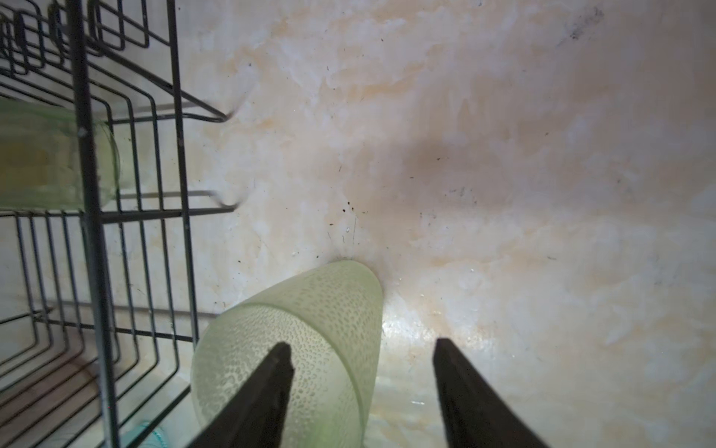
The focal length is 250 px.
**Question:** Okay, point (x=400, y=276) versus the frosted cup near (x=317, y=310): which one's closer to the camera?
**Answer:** frosted cup near (x=317, y=310)

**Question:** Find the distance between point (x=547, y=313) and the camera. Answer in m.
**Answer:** 0.177

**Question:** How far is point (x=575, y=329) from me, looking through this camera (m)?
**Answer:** 0.173

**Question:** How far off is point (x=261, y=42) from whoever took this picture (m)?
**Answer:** 0.212

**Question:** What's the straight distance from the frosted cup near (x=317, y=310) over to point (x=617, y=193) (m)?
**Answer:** 0.199

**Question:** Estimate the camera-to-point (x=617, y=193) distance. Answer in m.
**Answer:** 0.162

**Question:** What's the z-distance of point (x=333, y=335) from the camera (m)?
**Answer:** 0.097

